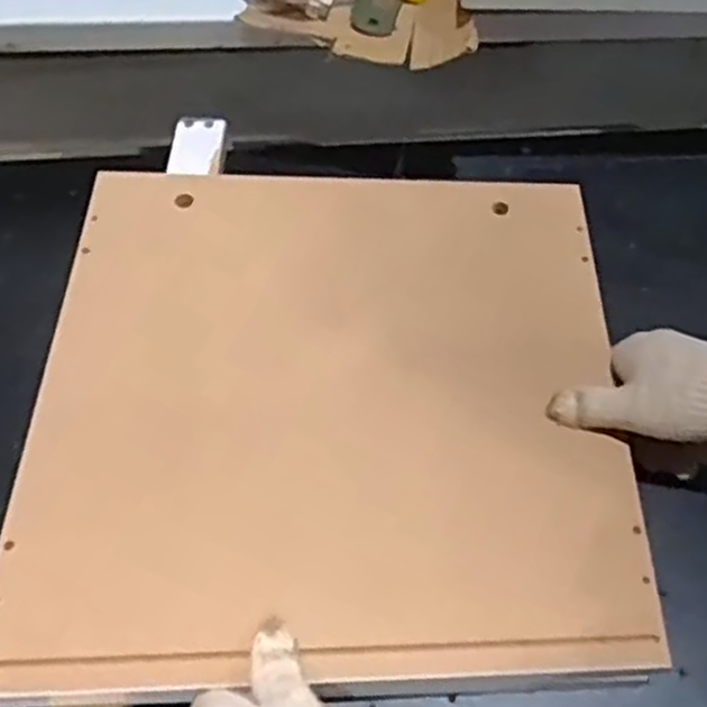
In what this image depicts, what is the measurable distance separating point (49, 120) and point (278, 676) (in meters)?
0.899

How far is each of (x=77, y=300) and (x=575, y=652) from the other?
16.33 inches

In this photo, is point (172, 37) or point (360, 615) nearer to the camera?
point (360, 615)

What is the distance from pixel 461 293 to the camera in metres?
0.656

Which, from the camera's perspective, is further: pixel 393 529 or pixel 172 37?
pixel 172 37

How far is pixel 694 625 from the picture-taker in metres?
0.568

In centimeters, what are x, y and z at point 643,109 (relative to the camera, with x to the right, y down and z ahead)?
(42.4, -35.6, 117.9)

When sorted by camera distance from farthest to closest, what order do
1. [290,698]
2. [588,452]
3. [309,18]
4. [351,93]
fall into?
[351,93] → [309,18] → [588,452] → [290,698]

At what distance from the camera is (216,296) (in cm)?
63.3

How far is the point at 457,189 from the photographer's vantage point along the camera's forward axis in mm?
697

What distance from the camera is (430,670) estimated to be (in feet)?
1.682

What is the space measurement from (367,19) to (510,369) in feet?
1.034

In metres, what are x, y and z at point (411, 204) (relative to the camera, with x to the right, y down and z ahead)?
(0.048, -0.122, 0.690)

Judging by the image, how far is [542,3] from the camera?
63.1 centimetres

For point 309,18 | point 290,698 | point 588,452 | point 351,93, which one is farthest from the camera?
point 351,93

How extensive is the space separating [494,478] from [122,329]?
282mm

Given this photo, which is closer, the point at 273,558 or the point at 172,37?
the point at 273,558

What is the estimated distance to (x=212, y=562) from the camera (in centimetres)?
60.8

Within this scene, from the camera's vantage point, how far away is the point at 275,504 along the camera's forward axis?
62.0 cm

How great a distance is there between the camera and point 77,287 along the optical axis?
0.650 m

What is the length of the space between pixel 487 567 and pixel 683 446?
0.531ft

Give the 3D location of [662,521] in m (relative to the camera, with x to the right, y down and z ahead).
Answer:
(0.220, 0.119, 0.598)

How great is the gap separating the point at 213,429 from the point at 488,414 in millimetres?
191
